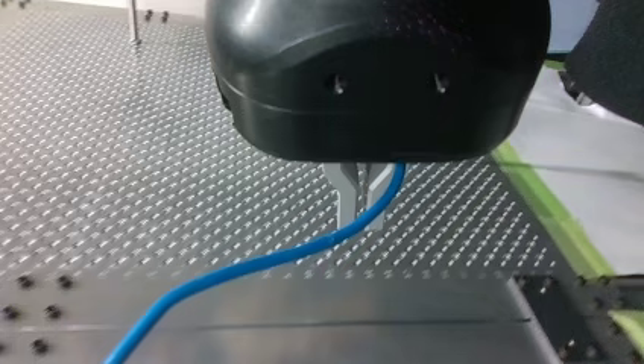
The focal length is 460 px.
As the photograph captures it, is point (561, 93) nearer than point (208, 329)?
No

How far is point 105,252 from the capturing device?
41.7cm

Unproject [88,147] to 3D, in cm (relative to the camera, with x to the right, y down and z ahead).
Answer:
(-27.4, -5.6, 53.2)

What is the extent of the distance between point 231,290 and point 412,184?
276mm

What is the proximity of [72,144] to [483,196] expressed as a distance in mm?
497

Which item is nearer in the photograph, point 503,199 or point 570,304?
point 570,304

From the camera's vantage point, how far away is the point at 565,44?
1.079 meters

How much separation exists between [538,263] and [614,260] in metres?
0.102

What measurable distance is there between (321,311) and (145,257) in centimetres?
16.7

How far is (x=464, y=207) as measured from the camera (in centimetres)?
56.0

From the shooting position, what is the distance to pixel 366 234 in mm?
496

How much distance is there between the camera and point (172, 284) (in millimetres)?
402

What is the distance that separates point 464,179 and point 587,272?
179 millimetres

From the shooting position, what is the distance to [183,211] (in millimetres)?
477

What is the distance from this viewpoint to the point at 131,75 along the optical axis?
68.2cm

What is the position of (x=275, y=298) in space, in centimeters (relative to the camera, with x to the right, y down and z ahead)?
(-4.6, 9.0, 40.8)

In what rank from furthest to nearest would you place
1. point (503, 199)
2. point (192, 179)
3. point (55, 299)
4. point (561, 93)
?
point (561, 93) → point (503, 199) → point (192, 179) → point (55, 299)

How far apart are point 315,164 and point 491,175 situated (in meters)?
0.242

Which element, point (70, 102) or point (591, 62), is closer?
point (70, 102)

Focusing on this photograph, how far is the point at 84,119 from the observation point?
22.69 inches

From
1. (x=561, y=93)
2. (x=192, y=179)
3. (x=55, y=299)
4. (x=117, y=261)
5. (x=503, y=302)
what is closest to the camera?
(x=55, y=299)

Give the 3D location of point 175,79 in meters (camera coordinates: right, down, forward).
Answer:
(-0.228, -0.176, 0.696)

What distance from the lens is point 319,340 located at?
382 mm
